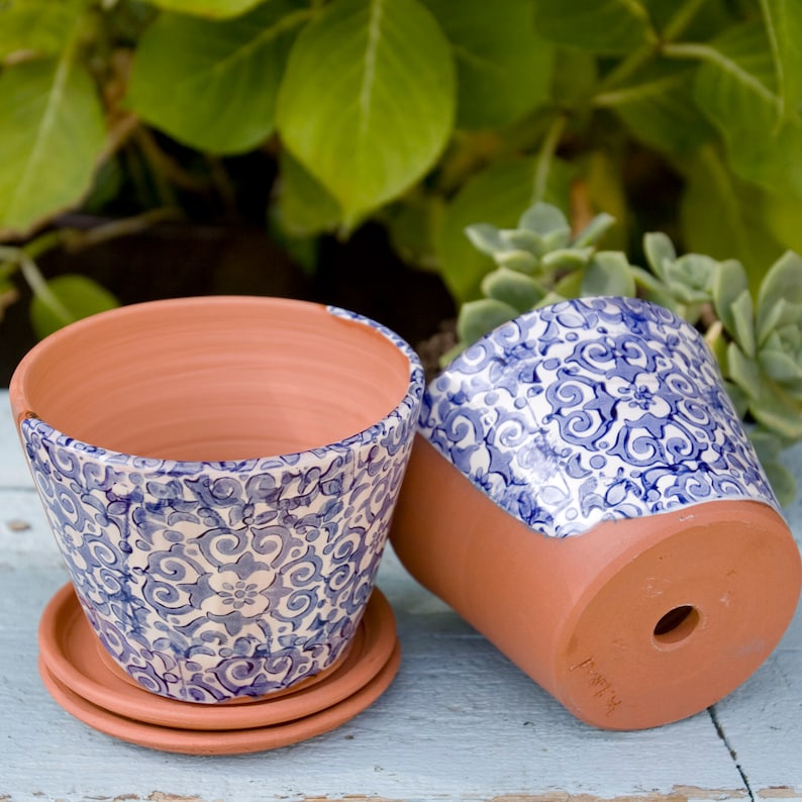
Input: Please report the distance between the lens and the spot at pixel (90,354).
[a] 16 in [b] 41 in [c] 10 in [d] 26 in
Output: [d]
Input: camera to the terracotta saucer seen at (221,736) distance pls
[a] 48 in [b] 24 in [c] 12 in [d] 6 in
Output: [b]
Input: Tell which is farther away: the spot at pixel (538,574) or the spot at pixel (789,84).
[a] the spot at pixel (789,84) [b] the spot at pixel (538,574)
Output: [a]
